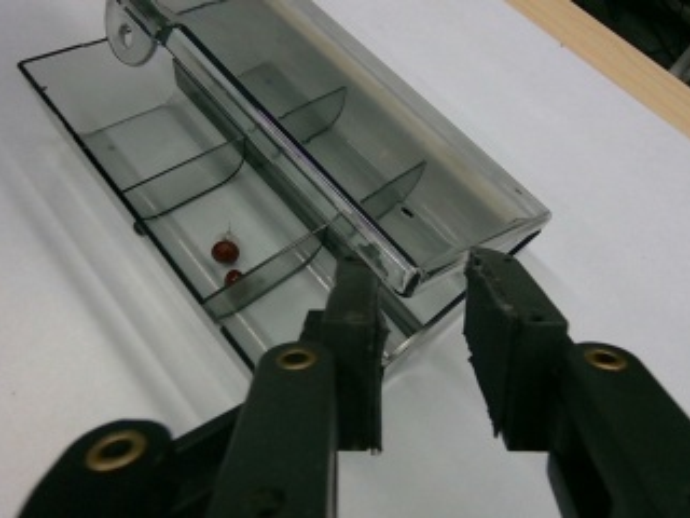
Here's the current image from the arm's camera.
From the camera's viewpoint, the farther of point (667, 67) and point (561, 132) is point (667, 67).
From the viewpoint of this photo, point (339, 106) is 24.4 cm away.
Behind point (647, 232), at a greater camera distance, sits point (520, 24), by 8.5 cm.
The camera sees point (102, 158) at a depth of 23.0 cm.
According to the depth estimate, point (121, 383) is 18.2 cm from the camera.
